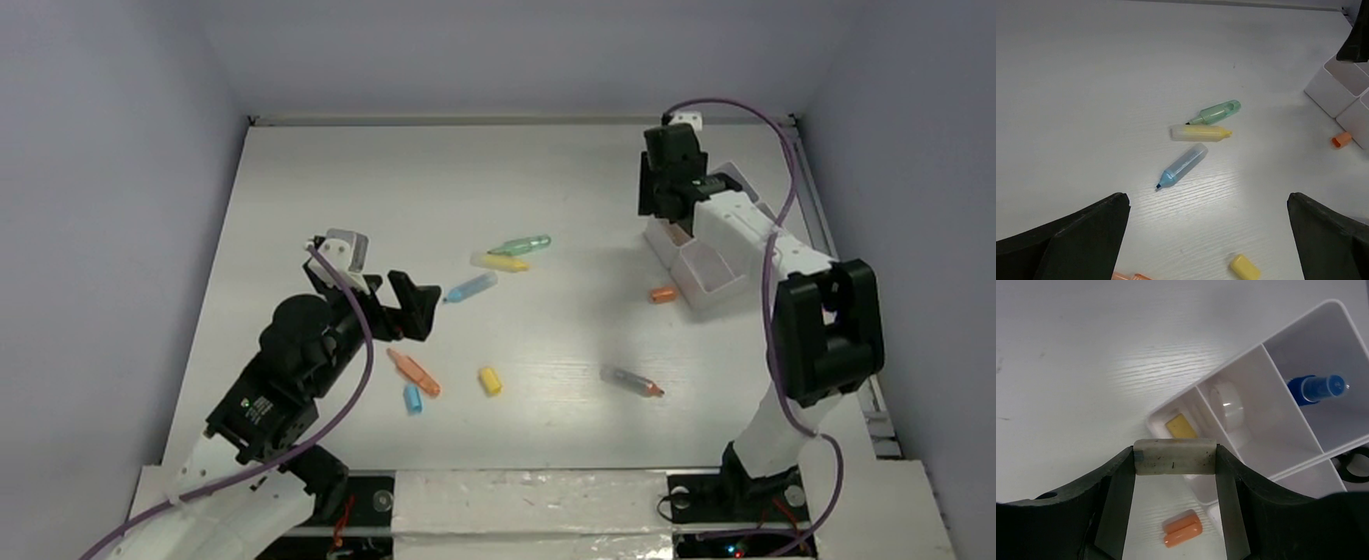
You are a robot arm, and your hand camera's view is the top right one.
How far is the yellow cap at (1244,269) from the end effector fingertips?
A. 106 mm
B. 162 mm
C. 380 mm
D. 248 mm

D.

